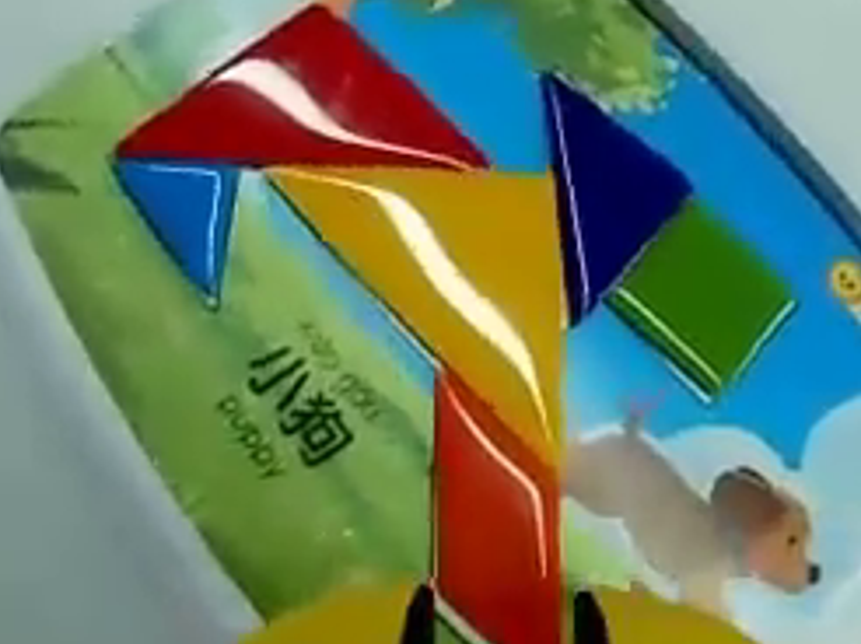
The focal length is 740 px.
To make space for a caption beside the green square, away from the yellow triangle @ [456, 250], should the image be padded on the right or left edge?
right
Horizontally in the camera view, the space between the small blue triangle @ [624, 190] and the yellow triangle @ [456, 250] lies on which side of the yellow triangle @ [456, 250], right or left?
right
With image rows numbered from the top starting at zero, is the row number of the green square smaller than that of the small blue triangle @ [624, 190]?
no
